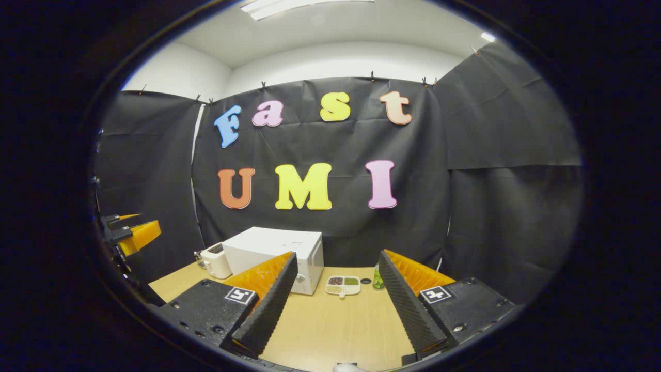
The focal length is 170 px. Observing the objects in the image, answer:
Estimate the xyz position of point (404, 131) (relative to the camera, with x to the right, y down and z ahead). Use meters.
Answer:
(0.439, -0.406, 0.878)

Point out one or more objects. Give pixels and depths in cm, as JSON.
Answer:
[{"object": "white toaster", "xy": [215, 261], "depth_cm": 56.3}, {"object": "white divided food tray", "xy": [343, 284], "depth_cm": 64.8}]

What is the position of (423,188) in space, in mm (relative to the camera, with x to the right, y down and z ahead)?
(539, -10, 871)

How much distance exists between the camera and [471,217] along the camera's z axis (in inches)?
24.22

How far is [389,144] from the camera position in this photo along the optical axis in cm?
91.0

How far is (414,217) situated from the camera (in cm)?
88.6

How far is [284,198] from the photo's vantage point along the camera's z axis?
1.010 metres

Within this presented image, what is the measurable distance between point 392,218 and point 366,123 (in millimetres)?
666

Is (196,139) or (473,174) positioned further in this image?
(196,139)

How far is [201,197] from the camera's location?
2.989ft

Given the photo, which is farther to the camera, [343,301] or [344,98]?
[344,98]

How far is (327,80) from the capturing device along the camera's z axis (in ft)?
3.104

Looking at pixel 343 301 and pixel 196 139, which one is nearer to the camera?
pixel 343 301

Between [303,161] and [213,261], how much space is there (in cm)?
82.1

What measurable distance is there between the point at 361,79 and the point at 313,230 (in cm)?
122.7

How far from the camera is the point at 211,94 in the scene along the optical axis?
0.780 metres

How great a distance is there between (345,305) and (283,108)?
1330 mm

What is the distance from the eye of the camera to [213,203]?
949 mm
